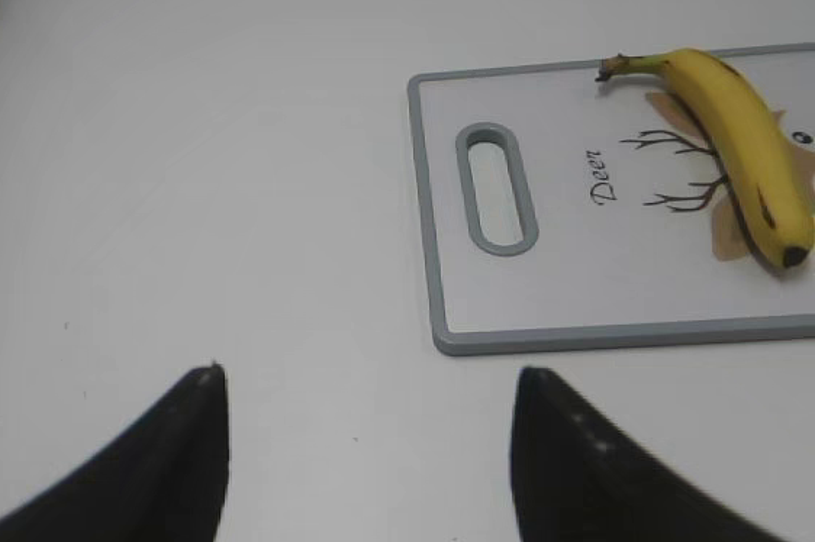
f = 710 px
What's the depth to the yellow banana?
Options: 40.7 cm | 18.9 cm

40.7 cm

